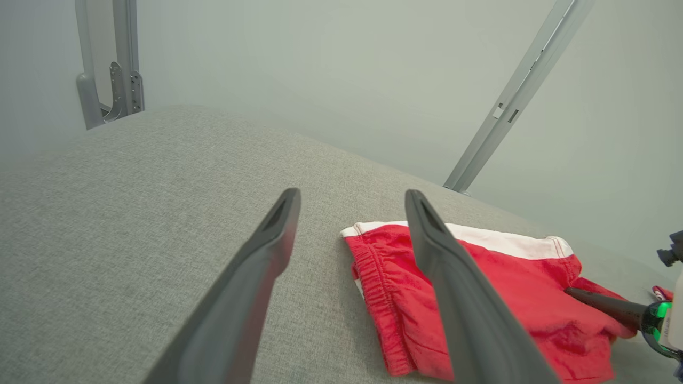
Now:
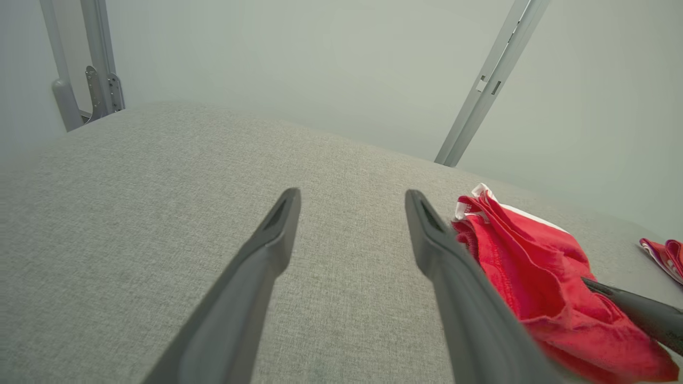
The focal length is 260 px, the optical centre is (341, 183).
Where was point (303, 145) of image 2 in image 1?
[316, 162]
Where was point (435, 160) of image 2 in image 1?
[445, 184]
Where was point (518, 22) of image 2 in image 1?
[541, 53]
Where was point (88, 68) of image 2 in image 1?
[113, 64]
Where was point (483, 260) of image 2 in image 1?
hidden
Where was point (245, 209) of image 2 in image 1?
[254, 227]
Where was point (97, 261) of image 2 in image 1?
[104, 272]
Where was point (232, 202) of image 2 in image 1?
[243, 219]
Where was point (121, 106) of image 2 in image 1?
[141, 105]
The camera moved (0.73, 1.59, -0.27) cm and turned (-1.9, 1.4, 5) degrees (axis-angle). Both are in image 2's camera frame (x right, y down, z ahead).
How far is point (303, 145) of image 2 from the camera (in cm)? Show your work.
Match in image 1: (316, 162)
Lens distortion: small
Without the rotation = (316, 162) rotated by (1.9, -1.4, -5) degrees = (307, 156)
Disparity in y = 156 - 145 = 11 px
Pixels from centre = 156 - 183 = -27 px
Depth = (focal length * move down - pixels from centre * move ahead) / disparity = (260 * 1.59 - (-27) * (-0.27)) / 11 = (413.4 - 7.29) / 11 = 406.11 / 11 = 36.9 cm
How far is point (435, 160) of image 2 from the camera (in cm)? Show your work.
Match in image 1: (445, 184)
Lens distortion: small
Without the rotation = (445, 184) rotated by (1.9, -1.4, -5) degrees = (437, 167)
Disparity in y = 167 - 160 = 7 px, too small to triangulate
Depth ~ 77.6 cm
